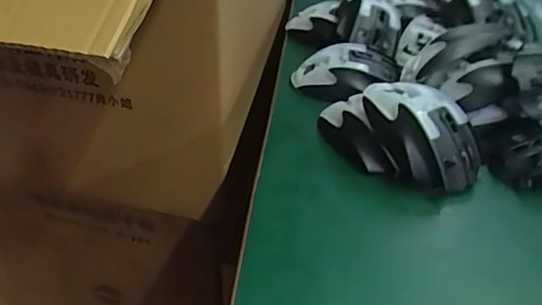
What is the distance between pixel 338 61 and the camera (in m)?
0.48

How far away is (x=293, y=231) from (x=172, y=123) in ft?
0.77

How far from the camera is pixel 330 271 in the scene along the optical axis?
1.094 ft

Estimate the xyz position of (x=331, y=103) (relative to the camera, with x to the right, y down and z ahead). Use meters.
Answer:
(0.058, -0.048, 0.477)

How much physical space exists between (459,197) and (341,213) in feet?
0.31

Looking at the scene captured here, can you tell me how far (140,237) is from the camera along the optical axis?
2.429 ft

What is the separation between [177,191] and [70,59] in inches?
7.87

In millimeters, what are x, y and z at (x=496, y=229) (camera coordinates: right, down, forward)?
(169, 58, 368)

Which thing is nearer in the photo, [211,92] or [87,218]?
[211,92]

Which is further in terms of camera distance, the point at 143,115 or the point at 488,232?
the point at 143,115

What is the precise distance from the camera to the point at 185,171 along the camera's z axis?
1.934ft

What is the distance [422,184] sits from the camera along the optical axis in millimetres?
385

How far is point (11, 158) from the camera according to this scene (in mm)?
681

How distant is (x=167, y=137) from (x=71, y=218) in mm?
317

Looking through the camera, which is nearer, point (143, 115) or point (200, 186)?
point (143, 115)

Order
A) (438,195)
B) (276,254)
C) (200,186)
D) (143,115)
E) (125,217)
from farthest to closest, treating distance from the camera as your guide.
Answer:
(125,217) > (200,186) > (143,115) > (438,195) > (276,254)

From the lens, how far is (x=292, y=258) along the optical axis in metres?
0.34

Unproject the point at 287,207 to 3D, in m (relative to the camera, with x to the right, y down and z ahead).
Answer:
(0.013, 0.043, 0.383)

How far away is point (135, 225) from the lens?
28.33 inches

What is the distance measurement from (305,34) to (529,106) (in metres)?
0.27

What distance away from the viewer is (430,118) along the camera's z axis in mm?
385

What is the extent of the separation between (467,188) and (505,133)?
7.3 centimetres

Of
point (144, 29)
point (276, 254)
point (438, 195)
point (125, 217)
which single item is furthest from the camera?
point (125, 217)
